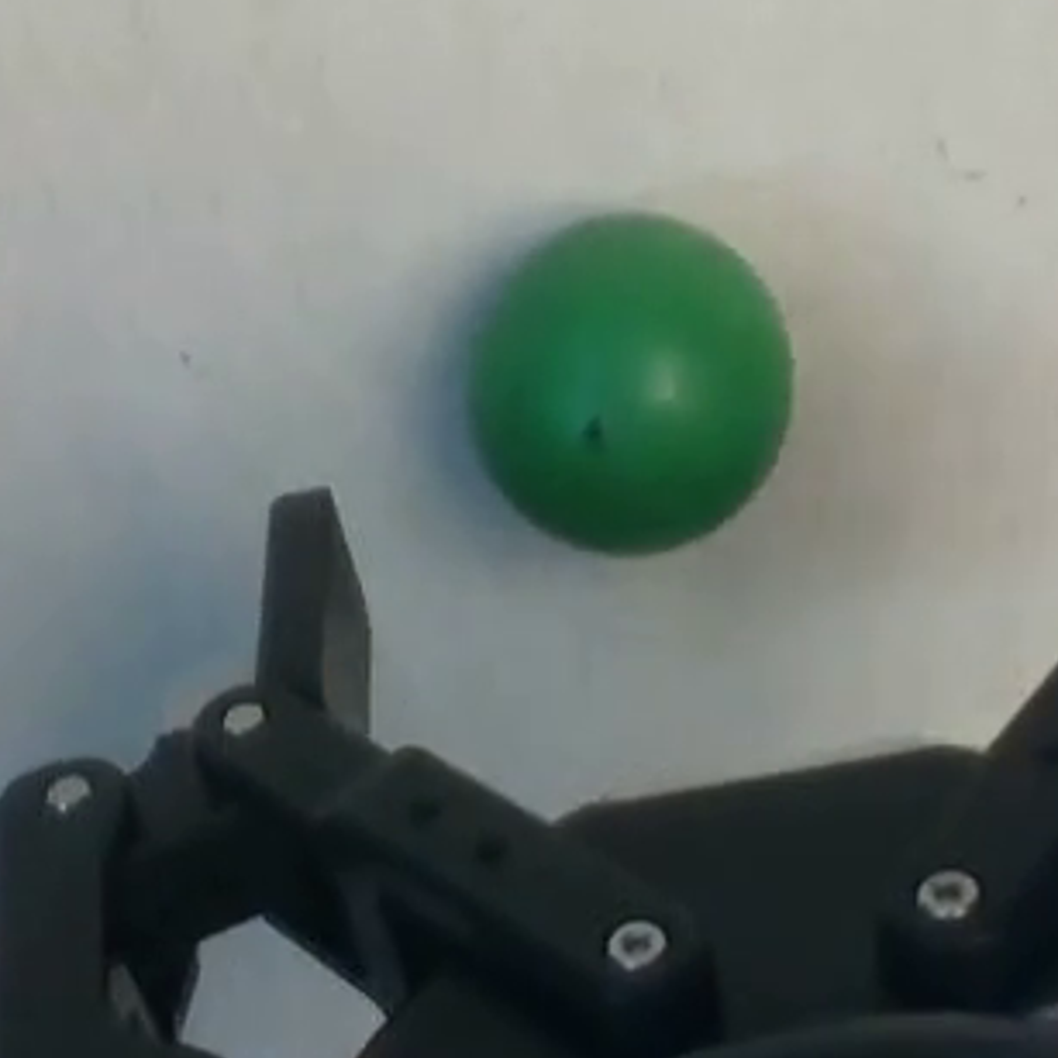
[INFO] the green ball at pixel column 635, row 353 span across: 0.04 m
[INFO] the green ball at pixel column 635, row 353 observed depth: 0.26 m
